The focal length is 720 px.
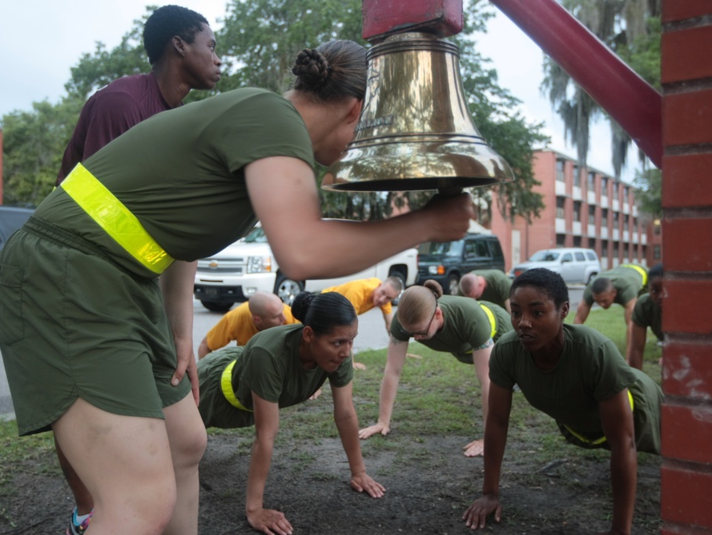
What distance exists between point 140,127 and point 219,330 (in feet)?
13.2

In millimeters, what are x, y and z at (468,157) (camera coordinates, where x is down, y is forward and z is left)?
(-206, 1359, -211)

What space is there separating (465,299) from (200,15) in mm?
2863

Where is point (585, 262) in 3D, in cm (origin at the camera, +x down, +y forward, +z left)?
(-20, 2972, -945)

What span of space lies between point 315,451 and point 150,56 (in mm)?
2597

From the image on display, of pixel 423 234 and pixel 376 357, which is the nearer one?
pixel 423 234

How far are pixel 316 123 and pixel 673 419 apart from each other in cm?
105

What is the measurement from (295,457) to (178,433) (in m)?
2.23

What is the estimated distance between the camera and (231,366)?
3.89 m

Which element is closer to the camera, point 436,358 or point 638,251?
point 436,358

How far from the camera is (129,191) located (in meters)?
1.71

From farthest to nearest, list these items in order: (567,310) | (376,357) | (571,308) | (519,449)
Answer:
1. (571,308)
2. (376,357)
3. (519,449)
4. (567,310)

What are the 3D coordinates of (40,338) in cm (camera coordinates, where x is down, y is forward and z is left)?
(16, 169, 73)

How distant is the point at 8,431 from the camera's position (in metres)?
4.61

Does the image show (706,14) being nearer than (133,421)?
Yes

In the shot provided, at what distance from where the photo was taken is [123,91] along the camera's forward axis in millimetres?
2663

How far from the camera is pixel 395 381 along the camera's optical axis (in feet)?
16.5

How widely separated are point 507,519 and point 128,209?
2470 millimetres

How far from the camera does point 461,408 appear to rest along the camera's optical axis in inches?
221

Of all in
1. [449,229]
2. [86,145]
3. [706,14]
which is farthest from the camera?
[86,145]

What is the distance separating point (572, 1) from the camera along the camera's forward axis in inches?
690

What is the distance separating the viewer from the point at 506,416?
10.9ft

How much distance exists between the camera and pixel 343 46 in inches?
70.6
